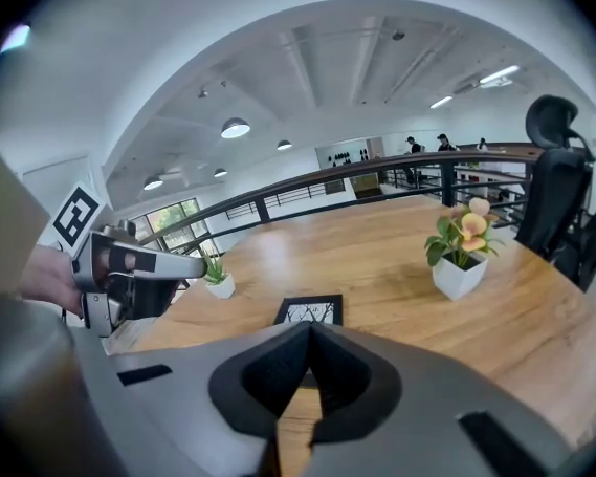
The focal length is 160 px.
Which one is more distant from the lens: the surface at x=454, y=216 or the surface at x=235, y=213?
the surface at x=235, y=213
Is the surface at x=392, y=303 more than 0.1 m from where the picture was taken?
yep
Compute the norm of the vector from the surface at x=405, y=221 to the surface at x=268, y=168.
6.070 m
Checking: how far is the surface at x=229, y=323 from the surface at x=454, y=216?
0.427 m
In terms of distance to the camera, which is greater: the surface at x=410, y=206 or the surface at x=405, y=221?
the surface at x=410, y=206
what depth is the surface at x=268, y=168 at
5.755 m
